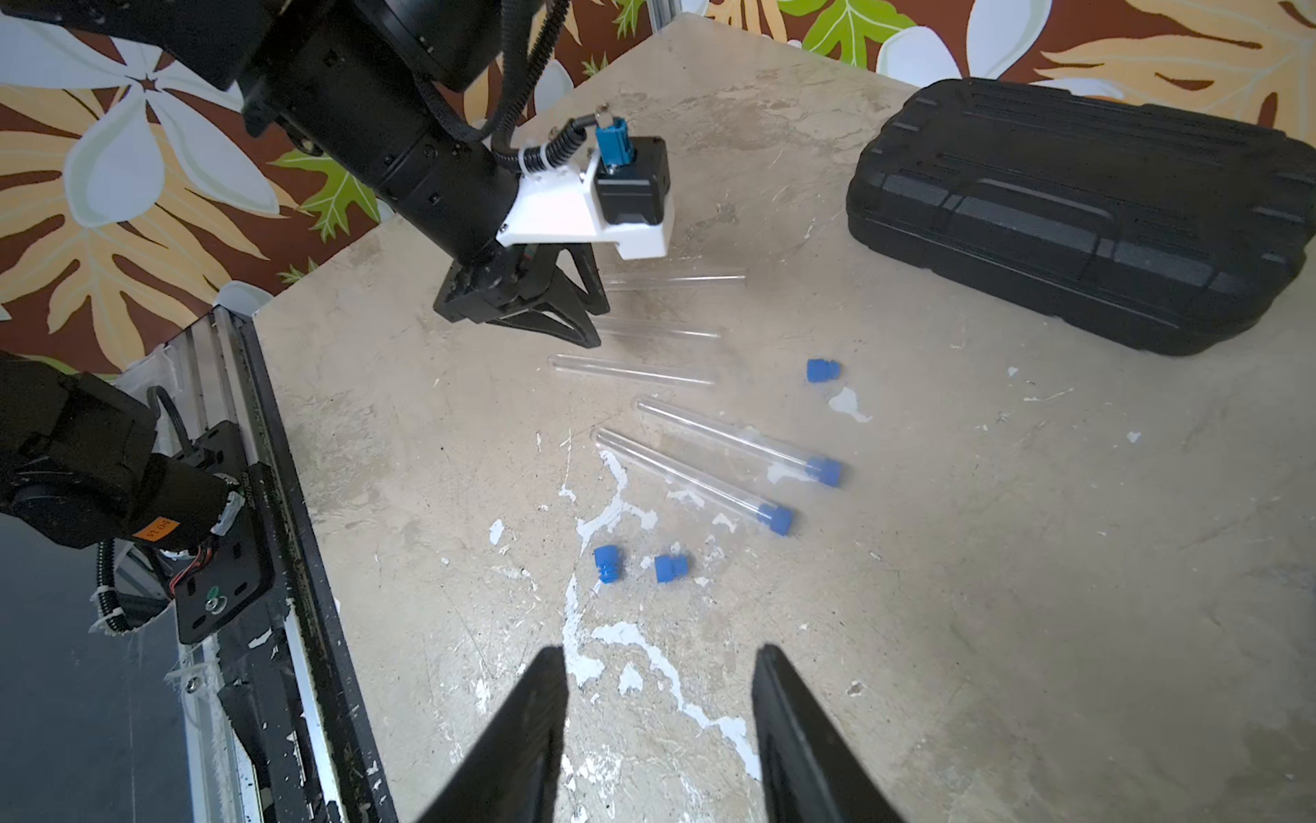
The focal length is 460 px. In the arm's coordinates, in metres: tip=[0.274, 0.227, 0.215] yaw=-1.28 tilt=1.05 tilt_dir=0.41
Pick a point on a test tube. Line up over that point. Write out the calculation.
Test tube: pixel (737, 498)
Where the gripper would land: (729, 710)
Error right in the image ≈ 0.015 m
Error up in the image ≈ 0.117 m
Image right, in the arm's axes = (cos(yaw), sin(yaw)) = (cos(-1.28), sin(-1.28)) = (0.287, -0.958)
Image up, in the arm's axes = (-sin(yaw), cos(yaw)) = (0.958, 0.287)
Move = error right · image right + error up · image up = 0.015 · (0.287, -0.958) + 0.117 · (0.958, 0.287) = (0.116, 0.019) m
Goal = tip + move = (0.274, 0.227) + (0.116, 0.019) = (0.390, 0.246) m
Distance to move = √(0.116² + 0.019²) = 0.118 m
Already lined up (within 0.02 m)? 0.118 ≥ 0.02, so no
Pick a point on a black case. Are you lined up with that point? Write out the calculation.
Black case: pixel (1131, 218)
Where the gripper would land: (729, 710)
Error right in the image ≈ 0.263 m
Error up in the image ≈ 0.233 m
Image right, in the arm's axes = (cos(yaw), sin(yaw)) = (cos(-1.28), sin(-1.28)) = (0.287, -0.958)
Image up, in the arm's axes = (-sin(yaw), cos(yaw)) = (0.958, 0.287)
Move = error right · image right + error up · image up = 0.263 · (0.287, -0.958) + 0.233 · (0.958, 0.287) = (0.299, -0.185) m
Goal = tip + move = (0.274, 0.227) + (0.299, -0.185) = (0.573, 0.042) m
Distance to move = √(0.299² + (-0.185)²) = 0.352 m
Lined up (within 0.02 m)? 0.352 ≥ 0.02, so no
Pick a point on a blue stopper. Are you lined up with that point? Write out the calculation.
Blue stopper: pixel (824, 370)
Where the gripper would land: (729, 710)
Error right in the image ≈ 0.086 m
Error up in the image ≈ 0.200 m
Image right, in the arm's axes = (cos(yaw), sin(yaw)) = (cos(-1.28), sin(-1.28)) = (0.287, -0.958)
Image up, in the arm's axes = (-sin(yaw), cos(yaw)) = (0.958, 0.287)
Move = error right · image right + error up · image up = 0.086 · (0.287, -0.958) + 0.200 · (0.958, 0.287) = (0.216, -0.025) m
Goal = tip + move = (0.274, 0.227) + (0.216, -0.025) = (0.490, 0.202) m
Distance to move = √(0.216² + (-0.025)²) = 0.217 m
Lined up (within 0.02 m)? 0.217 ≥ 0.02, so no
